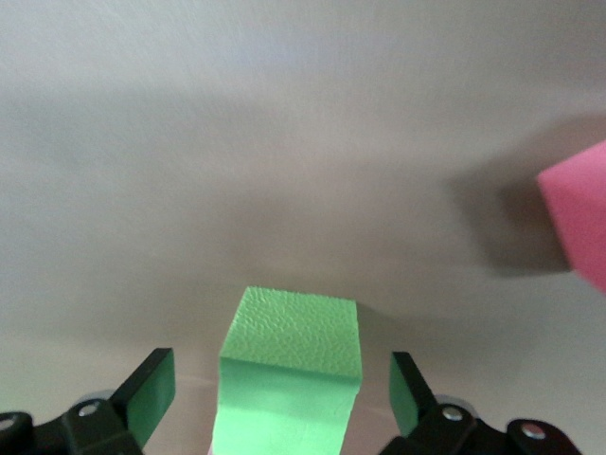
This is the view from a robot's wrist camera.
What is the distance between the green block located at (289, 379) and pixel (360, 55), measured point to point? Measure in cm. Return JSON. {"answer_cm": 14.2}
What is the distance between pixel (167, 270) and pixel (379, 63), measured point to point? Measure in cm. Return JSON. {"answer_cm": 15.3}
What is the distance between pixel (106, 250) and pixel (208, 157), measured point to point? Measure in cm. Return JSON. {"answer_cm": 8.2}
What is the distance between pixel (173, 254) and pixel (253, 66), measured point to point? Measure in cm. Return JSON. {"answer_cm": 10.6}
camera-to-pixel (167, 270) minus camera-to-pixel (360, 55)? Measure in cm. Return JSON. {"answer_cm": 4.5}
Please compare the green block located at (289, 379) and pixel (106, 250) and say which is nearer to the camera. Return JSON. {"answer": "green block located at (289, 379)"}
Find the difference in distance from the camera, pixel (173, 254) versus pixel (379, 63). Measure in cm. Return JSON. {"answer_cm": 4.0}
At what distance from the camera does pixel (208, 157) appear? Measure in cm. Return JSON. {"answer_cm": 18.1}
